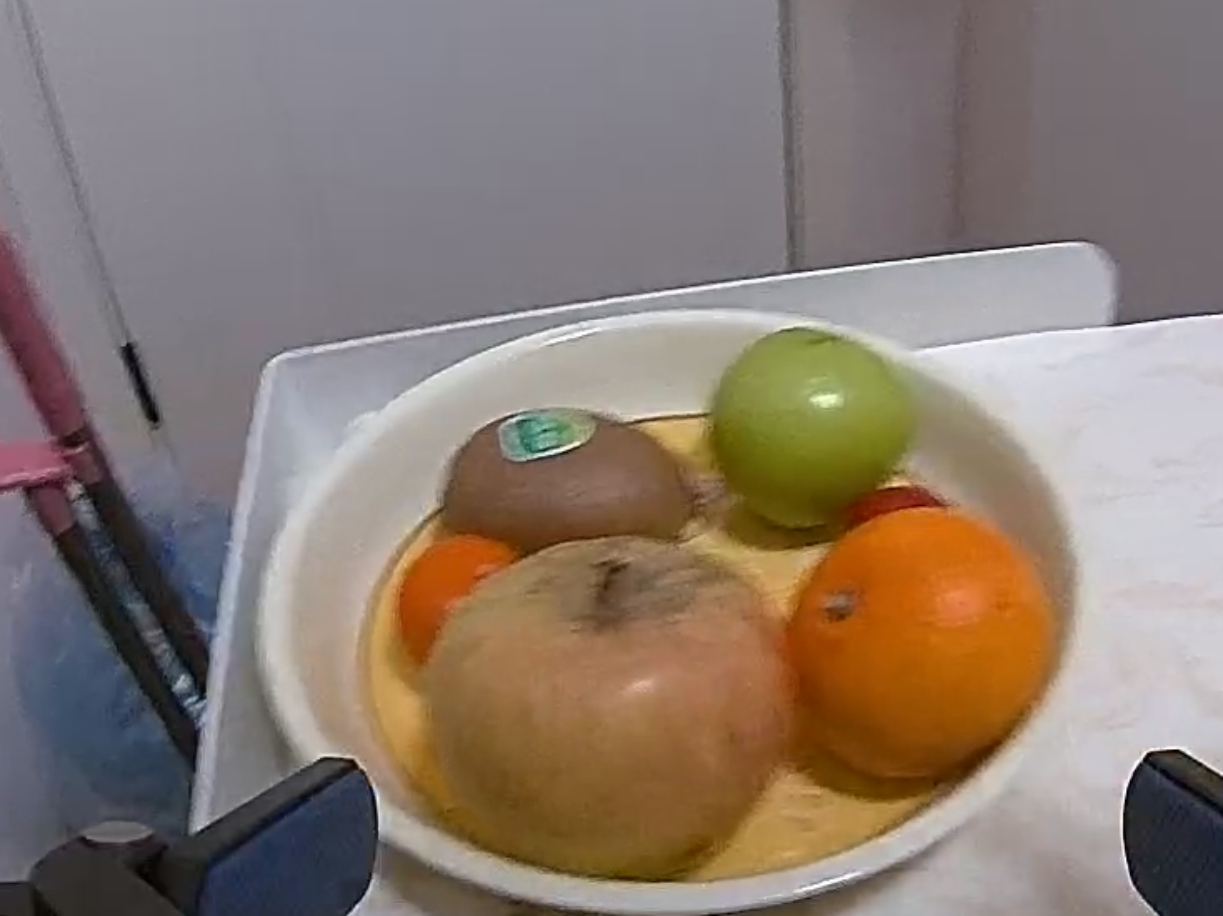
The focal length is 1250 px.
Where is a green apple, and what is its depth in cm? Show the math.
Location: (813, 427)
Endpoints: (766, 524), (849, 337)
Apparent size = sqrt((849 - 766)^2 + (524 - 337)^2) = 205 px
True size ≈ 5.2 cm
Distance = focal length * true size / apparent size = 1250 * 5.2 / 205 = 31.7 cm
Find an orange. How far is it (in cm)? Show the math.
Location: (922, 643)
Endpoints: (810, 751), (1016, 545)
Apparent size = sqrt((1016 - 810)^2 + (751 - 545)^2) = 291 px
True size ≈ 6.2 cm
Distance = focal length * true size / apparent size = 1250 * 6.2 / 291 = 26.6 cm
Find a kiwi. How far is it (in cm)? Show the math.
Location: (569, 477)
Endpoints: (442, 492), (688, 464)
Apparent size = sqrt((688 - 442)^2 + (492 - 464)^2) = 248 px
True size ≈ 6.3 cm
Distance = focal length * true size / apparent size = 1250 * 6.3 / 248 = 31.8 cm
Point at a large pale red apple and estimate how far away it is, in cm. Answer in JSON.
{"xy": [610, 701], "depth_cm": 21.4}
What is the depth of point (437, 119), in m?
1.19
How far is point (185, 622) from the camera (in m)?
0.54
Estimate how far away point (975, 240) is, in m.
1.35
